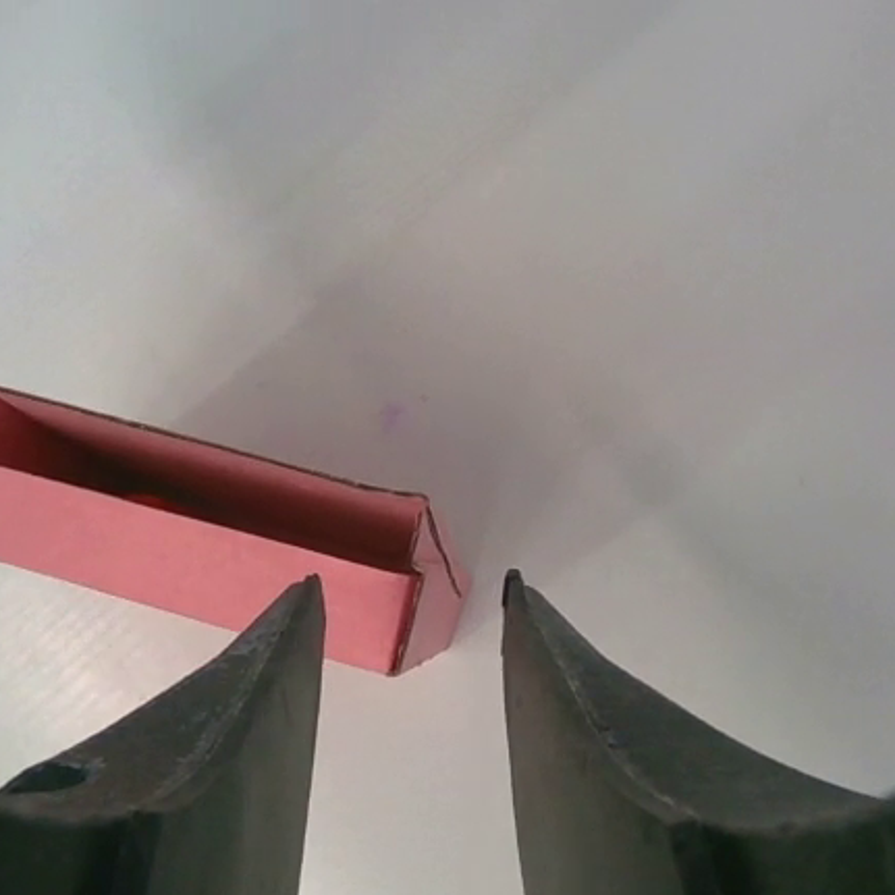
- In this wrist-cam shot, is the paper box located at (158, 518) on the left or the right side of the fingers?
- To bring the tool in line with the paper box located at (158, 518), nudge it left.
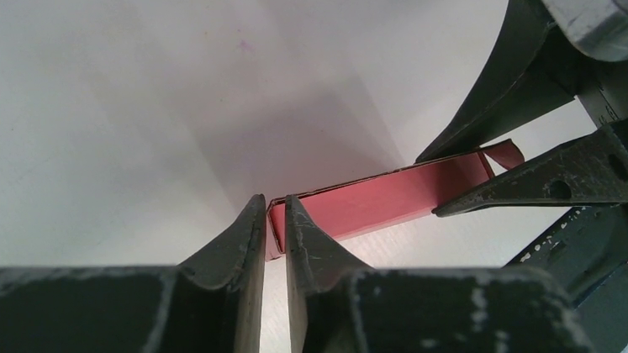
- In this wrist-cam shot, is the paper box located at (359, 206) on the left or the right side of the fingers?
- To bring the tool in line with the paper box located at (359, 206), nudge it right.
